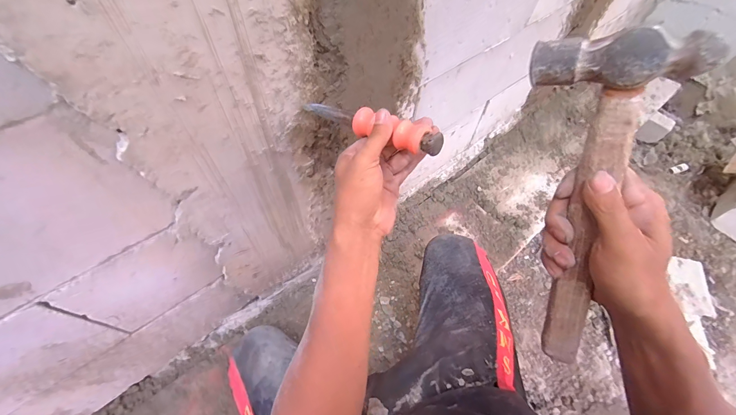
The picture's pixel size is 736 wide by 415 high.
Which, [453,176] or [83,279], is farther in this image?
[453,176]

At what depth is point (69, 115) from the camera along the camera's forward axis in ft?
0.86

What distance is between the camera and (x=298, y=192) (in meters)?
0.55

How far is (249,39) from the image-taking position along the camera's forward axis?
1.030 ft

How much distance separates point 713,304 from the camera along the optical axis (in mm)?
945

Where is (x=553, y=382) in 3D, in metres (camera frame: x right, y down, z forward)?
(0.485, 0.458, 0.817)

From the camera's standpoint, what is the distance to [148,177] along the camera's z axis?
340 millimetres

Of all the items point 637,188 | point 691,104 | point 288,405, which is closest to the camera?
point 637,188

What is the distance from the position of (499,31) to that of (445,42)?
0.19 m

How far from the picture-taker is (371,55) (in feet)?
1.41

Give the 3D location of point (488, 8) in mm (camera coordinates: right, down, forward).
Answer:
(222, -365, 574)

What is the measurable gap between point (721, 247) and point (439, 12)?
1271 mm

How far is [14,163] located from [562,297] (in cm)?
49.8

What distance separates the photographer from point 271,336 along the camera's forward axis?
2.061ft

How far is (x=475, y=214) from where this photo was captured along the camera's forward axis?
0.96 m

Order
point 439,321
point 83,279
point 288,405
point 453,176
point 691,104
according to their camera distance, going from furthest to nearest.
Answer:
point 691,104 → point 453,176 → point 439,321 → point 83,279 → point 288,405

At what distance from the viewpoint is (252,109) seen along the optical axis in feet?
1.23

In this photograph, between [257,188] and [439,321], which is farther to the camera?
[439,321]

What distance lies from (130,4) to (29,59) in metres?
0.08

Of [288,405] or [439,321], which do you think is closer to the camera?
[288,405]

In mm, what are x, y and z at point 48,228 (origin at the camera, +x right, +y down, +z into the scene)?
(-328, 21, 321)

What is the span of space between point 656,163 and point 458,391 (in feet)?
4.54

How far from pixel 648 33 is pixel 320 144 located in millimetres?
396
